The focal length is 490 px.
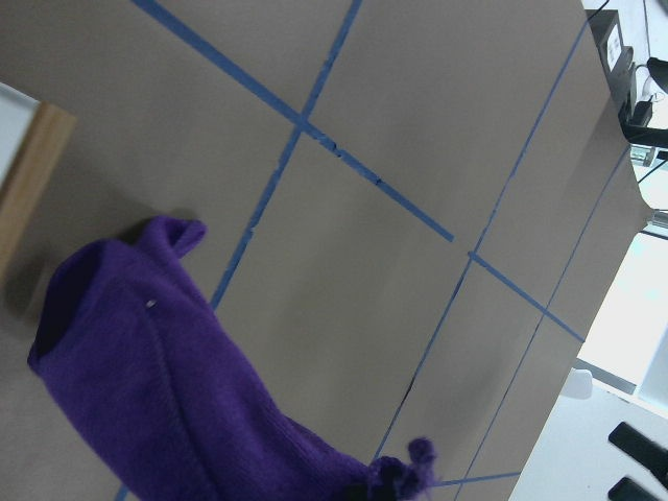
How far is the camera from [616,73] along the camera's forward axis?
969 millimetres

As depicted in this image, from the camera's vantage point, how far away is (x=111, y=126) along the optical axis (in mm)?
321

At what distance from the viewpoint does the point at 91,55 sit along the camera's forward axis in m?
0.30

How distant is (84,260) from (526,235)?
2.376 ft

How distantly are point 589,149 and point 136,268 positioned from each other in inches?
34.50

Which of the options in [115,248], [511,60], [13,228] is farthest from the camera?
[511,60]

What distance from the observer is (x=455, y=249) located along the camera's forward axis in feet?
2.26

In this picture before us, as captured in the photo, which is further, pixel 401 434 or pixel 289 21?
pixel 401 434

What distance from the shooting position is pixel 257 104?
392 millimetres

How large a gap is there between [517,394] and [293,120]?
91.2 cm

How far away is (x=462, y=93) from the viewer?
1.901ft

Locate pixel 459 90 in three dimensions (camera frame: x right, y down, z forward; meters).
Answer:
(0.148, -0.192, 0.572)

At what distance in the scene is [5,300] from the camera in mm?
312

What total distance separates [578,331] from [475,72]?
94.7 cm

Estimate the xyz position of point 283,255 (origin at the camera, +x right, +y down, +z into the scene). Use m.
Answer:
(-0.049, 0.002, 0.465)

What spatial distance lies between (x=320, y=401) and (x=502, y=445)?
29.29 inches

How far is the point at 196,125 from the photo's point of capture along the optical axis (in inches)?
14.25

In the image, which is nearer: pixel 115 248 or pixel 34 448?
pixel 115 248

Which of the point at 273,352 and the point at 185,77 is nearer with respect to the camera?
the point at 185,77

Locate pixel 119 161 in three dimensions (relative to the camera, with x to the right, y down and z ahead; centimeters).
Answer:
(-14.7, -6.3, 33.2)

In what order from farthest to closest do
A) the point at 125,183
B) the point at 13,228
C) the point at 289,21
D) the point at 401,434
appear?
the point at 401,434 > the point at 289,21 > the point at 125,183 > the point at 13,228

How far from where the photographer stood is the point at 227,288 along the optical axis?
431mm

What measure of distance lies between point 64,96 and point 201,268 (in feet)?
0.54
